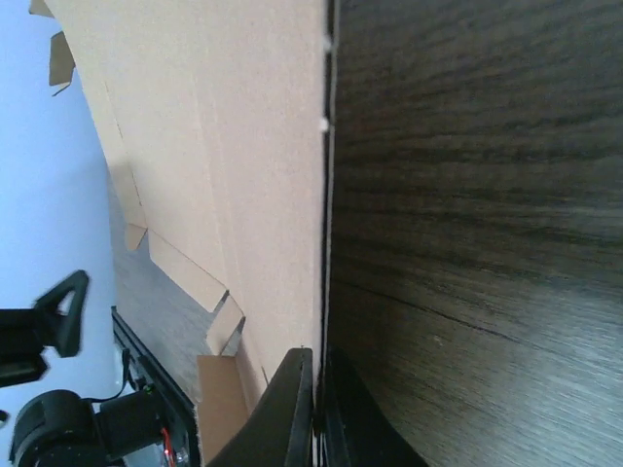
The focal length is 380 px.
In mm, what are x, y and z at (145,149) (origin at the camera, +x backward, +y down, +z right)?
(-291, -65, -126)

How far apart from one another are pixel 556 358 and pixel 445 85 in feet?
0.319

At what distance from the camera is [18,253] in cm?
59.9

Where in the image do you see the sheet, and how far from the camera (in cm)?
(234, 175), 19.4 cm

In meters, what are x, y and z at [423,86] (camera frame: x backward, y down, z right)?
(-0.142, -0.055, 0.043)

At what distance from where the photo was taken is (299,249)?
0.168 m

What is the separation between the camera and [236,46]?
0.160 metres

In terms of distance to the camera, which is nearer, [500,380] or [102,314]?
[500,380]

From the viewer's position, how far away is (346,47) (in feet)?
0.561

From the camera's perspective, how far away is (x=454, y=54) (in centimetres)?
13.1

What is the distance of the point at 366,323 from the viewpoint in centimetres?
17.7

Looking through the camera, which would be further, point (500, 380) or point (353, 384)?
point (500, 380)

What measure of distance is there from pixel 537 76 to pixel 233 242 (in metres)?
0.170

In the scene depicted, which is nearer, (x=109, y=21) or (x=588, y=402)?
(x=588, y=402)

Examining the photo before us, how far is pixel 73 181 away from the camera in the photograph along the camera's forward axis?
63.6 cm

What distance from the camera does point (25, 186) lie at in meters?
0.596

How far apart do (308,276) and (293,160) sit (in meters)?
0.051

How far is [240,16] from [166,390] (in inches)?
16.13
